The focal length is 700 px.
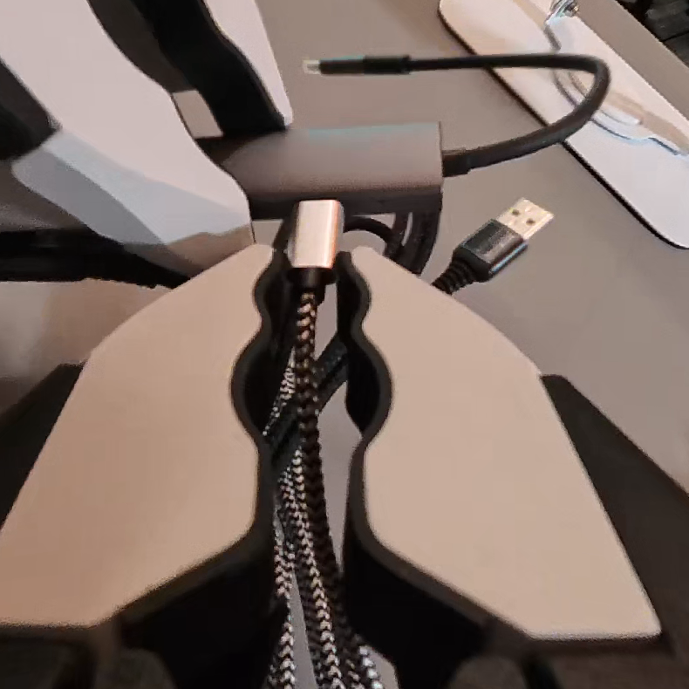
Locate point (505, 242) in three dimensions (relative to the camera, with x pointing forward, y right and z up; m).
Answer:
(0.197, 0.044, 0.030)

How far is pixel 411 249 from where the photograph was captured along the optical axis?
0.160 metres

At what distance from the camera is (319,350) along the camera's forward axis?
240mm

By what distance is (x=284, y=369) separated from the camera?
127mm

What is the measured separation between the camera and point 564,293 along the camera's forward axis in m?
0.345

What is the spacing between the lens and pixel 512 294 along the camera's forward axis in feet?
1.071

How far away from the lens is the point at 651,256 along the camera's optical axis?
405mm

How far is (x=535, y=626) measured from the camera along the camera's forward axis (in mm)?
68

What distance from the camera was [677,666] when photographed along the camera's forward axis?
0.066m

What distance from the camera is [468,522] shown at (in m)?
0.077
